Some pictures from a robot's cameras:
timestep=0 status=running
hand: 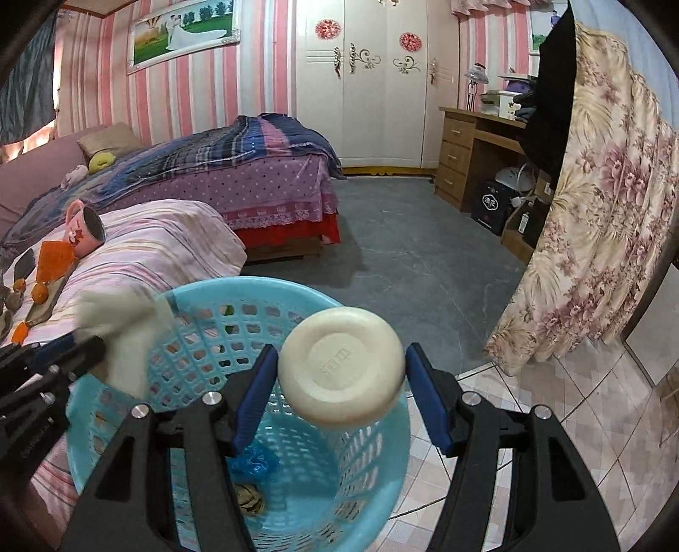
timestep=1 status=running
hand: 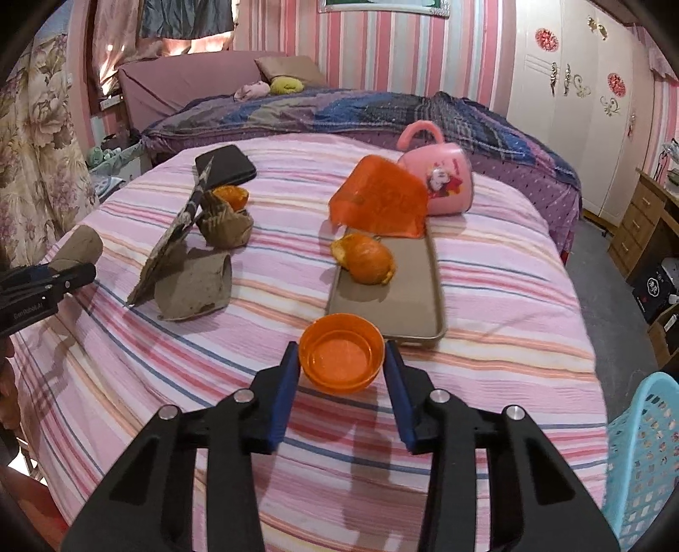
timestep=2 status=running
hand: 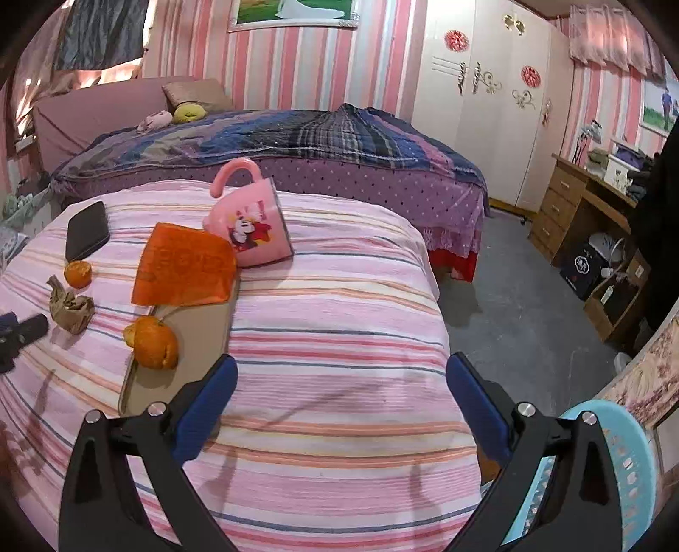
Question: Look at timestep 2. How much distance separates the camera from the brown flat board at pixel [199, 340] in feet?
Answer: about 0.5 ft

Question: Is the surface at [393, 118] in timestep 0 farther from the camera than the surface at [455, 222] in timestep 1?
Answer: yes

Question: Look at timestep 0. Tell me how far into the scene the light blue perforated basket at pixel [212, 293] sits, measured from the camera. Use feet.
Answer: about 0.7 ft

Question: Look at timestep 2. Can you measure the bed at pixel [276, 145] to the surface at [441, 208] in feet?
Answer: about 1.8 ft

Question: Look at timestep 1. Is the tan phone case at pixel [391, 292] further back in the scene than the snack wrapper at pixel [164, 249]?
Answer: yes

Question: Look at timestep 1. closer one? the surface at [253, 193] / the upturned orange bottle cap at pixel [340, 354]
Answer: the upturned orange bottle cap at pixel [340, 354]

